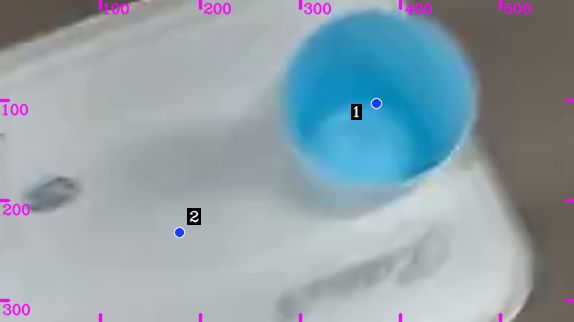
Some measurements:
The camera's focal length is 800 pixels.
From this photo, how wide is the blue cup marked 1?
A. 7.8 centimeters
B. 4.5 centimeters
A.
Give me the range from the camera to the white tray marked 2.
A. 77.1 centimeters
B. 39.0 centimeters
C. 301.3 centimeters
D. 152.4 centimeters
B.
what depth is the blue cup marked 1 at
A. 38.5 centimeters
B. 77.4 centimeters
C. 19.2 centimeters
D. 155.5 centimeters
A.
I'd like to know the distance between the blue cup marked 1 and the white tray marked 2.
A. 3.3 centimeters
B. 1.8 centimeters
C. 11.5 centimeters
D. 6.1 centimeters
C.
